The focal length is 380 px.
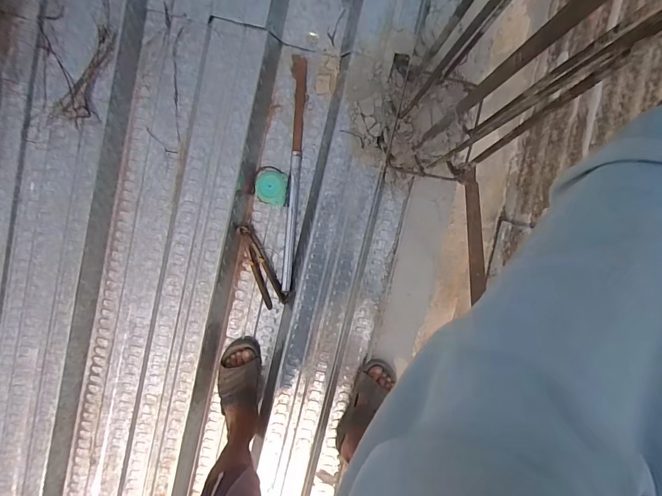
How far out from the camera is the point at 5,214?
1016 millimetres

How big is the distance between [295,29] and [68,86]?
1.846ft

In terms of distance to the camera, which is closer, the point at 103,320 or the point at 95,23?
the point at 95,23

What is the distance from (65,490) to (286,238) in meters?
0.945

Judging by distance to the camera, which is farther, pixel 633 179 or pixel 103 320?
pixel 103 320

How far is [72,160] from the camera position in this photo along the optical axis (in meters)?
0.918

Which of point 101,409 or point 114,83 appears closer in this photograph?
point 114,83

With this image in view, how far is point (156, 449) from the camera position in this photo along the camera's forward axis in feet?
3.264

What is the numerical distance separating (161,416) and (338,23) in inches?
42.89

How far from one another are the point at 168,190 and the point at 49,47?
43.8 cm

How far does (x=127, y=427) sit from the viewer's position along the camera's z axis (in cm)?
104.9

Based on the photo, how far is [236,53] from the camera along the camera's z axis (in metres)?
0.901

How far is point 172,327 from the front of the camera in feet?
3.148

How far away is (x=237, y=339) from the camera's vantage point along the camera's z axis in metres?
1.007

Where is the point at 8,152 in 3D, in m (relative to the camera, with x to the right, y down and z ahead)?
(-0.846, -0.250, 0.991)

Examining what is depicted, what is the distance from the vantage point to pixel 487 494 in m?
0.105

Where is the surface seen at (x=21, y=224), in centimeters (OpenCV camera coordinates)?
(-82.3, -6.3, 100.7)

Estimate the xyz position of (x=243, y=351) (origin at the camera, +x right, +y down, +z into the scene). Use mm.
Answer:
(-230, 272, 996)

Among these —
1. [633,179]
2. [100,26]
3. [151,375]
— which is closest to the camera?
[633,179]

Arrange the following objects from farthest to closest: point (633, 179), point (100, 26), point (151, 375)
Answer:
1. point (151, 375)
2. point (100, 26)
3. point (633, 179)

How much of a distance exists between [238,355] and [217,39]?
0.784m

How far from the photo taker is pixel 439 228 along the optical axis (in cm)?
97.5

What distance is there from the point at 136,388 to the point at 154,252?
379mm
